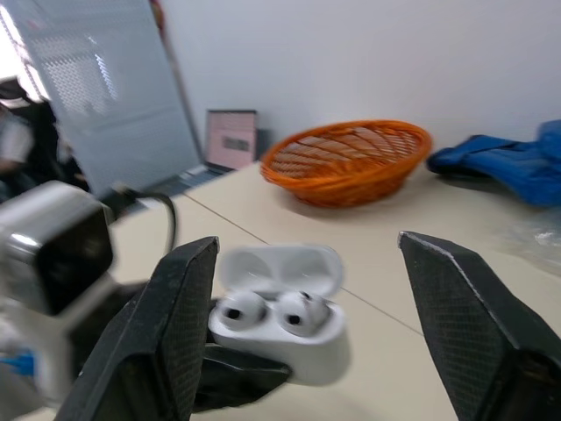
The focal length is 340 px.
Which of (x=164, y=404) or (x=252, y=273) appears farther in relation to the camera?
(x=252, y=273)

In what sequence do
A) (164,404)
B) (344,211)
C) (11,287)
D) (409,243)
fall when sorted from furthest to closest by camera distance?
1. (344,211)
2. (11,287)
3. (409,243)
4. (164,404)

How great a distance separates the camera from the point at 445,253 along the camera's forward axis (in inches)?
3.08

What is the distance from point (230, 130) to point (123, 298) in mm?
890

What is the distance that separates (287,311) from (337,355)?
27mm

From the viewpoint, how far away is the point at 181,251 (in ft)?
0.28

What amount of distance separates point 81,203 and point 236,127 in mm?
866

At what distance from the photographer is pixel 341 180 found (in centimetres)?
47.3

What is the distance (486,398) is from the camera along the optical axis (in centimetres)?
6.2

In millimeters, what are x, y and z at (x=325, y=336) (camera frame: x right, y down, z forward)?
(17, 47, 128)

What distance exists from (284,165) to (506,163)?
0.35m

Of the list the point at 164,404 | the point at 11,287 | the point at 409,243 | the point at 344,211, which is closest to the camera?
the point at 164,404

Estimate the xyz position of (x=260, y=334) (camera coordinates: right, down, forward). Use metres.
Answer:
(-0.008, 0.048, 0.132)

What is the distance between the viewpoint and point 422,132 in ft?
1.81

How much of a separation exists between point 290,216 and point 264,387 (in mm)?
400

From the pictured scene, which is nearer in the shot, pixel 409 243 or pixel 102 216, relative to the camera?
pixel 409 243

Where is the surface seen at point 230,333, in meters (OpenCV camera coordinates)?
(-0.021, 0.050, 0.137)

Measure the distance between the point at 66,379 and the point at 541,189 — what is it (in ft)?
1.54

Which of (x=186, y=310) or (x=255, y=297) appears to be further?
(x=255, y=297)

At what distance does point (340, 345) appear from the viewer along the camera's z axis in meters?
0.13

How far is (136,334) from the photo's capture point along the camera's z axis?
0.06 metres

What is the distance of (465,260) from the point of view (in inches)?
2.95

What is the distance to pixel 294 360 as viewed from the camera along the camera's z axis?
0.13 metres
